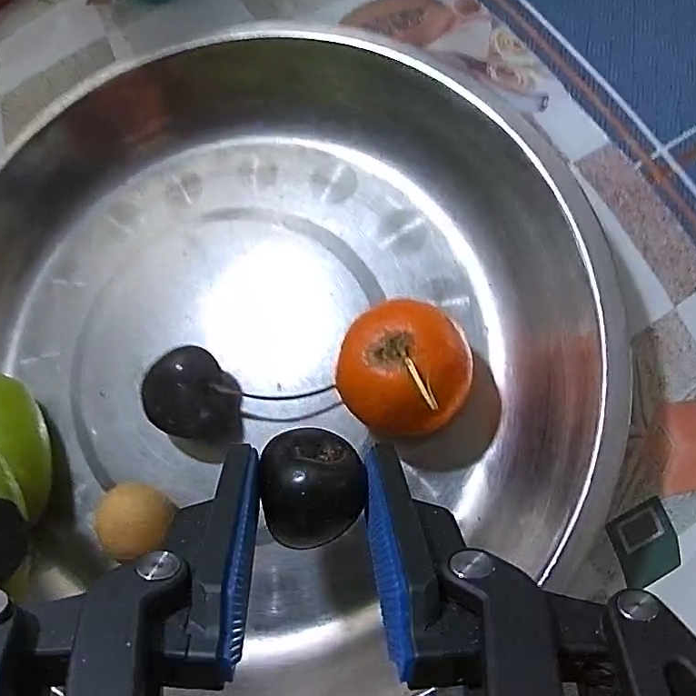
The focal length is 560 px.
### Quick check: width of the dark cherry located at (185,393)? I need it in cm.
Approx. 3 centimeters

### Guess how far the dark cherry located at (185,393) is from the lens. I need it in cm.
Approx. 16 centimeters

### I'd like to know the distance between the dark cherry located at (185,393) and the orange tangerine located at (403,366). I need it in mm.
Approx. 63 millimeters

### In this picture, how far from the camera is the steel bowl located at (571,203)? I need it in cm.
Approx. 14 centimeters

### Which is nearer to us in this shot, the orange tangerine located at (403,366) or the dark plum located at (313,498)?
The dark plum

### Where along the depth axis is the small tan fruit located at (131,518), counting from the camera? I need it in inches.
Approx. 6 inches

